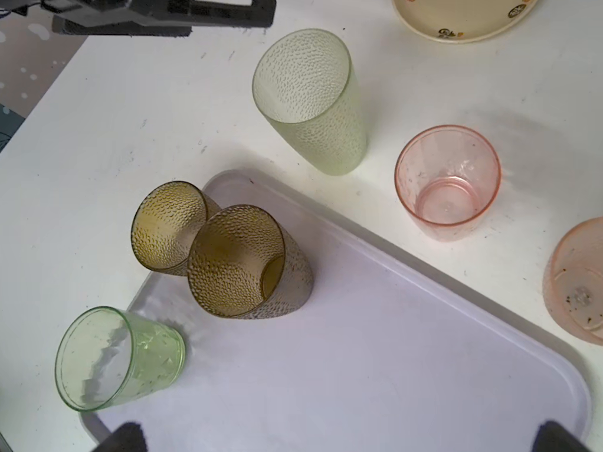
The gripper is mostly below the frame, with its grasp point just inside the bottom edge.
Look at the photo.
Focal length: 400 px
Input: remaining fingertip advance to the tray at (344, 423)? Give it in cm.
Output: 15.7cm
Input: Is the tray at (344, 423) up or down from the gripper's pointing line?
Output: Down
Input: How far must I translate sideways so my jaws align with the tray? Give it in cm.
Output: Right by 0.2cm
